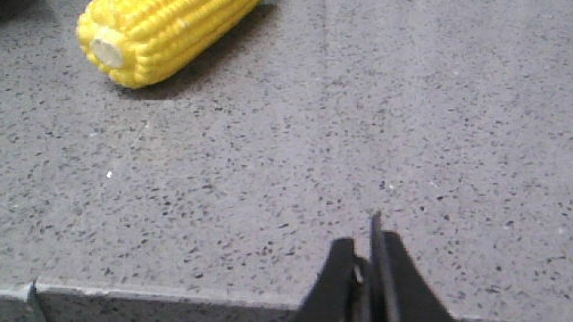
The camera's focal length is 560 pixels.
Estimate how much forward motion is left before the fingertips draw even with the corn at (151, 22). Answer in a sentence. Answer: For the fingertips to be even with the corn at (151, 22), the arm must advance 6.6 in.
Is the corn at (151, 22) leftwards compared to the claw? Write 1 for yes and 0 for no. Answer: 1
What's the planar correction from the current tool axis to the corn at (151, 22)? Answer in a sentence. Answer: The alignment correction needed for the corn at (151, 22) in the tool frame is 4.0 in to the left and 0.9 in up.
